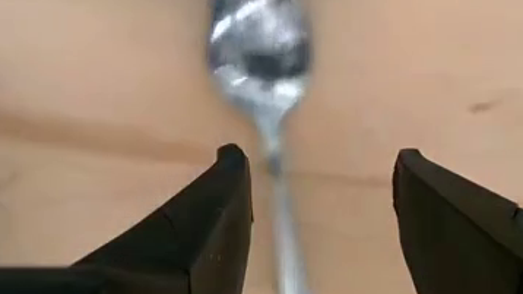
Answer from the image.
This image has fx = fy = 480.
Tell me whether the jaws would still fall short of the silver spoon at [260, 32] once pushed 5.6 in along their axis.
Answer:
No
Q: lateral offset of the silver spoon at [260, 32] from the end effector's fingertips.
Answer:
0.6 in left
